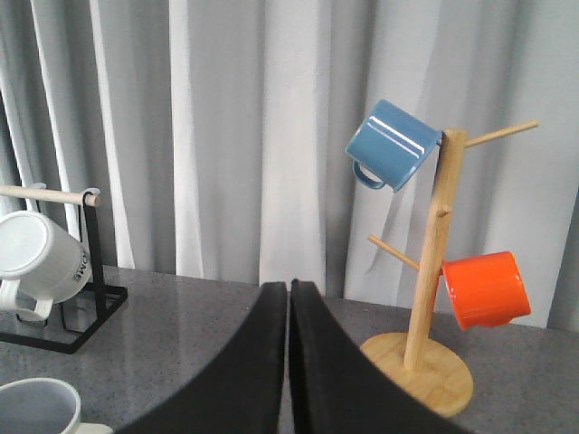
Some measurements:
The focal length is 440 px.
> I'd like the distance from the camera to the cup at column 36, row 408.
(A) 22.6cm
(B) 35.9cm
B
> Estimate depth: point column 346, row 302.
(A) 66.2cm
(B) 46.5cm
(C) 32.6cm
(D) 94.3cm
A
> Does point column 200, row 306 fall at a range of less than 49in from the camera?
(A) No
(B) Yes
B
